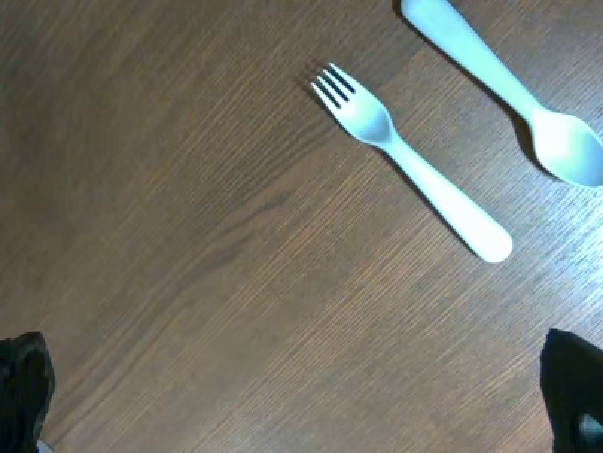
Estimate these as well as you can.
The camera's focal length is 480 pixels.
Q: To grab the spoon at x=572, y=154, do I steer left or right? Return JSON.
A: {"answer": "right"}
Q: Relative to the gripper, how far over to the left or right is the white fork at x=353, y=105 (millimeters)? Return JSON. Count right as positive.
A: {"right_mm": 40}
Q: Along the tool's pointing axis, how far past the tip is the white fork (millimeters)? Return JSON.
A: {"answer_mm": 213}
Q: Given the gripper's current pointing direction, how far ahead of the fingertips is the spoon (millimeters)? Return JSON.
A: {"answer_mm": 195}
